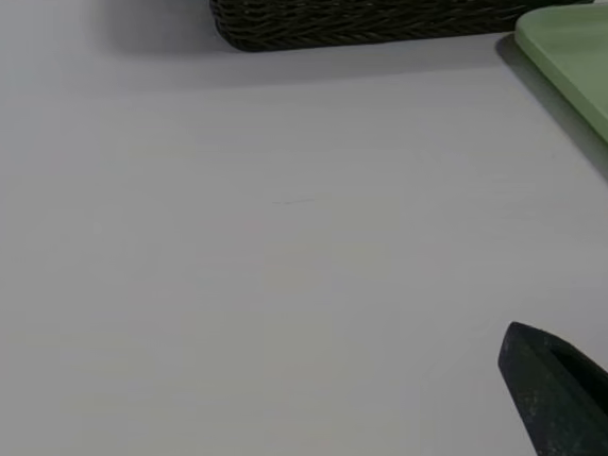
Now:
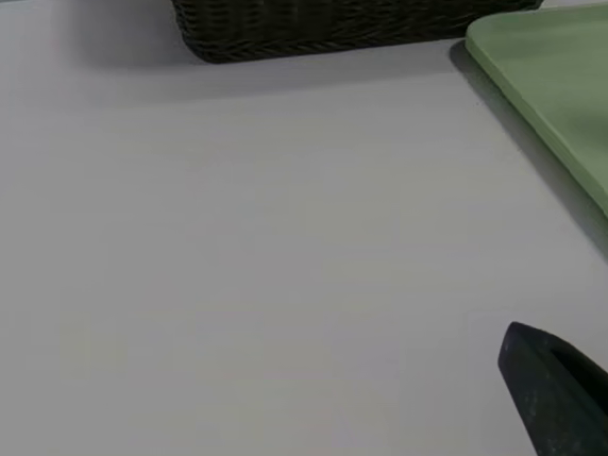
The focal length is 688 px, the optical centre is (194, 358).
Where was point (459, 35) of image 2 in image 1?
[508, 28]
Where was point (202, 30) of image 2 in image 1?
[237, 16]
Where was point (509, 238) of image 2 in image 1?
[567, 236]
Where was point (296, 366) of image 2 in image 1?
[333, 363]
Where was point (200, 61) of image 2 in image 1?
[234, 49]
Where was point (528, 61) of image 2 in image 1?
[585, 56]
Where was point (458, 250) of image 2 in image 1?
[511, 247]
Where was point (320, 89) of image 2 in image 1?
[360, 80]
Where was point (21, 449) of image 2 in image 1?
[30, 441]
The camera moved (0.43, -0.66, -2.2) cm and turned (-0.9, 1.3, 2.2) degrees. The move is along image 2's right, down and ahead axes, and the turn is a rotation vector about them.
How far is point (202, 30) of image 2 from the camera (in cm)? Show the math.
Match in image 1: (237, 16)
Lens distortion: small
Corrected for the turn = (237, 16) rotated by (0.9, -1.3, -2.2) degrees = (208, 2)
Shift in y = 2 - 30 = -28 px
Pixels from centre = 2 - 358 = -356 px
Depth = (focal length × move down - pixels from centre × move ahead) / shift = (688 × (-0.66) - (-356) × (-2.2)) / (-28) = (-454.08 - 783.2) / (-28) = -1237.28 / (-28) = 44.2 cm
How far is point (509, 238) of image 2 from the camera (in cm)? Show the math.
Match in image 1: (567, 236)
Lens distortion: small
Corrected for the turn = (567, 236) rotated by (0.9, -1.3, -2.2) degrees = (543, 213)
Shift in x = 543 - 509 = 34 px
Pixels from centre = 543 - 194 = 349 px
Depth = (focal length × move right - pixels from centre × move ahead) / shift = (688 × 0.43 - 349 × (-2.2)) / 34 = (295.84 - (-767.8)) / 34 = 1063.64 / 34 = 31.3 cm
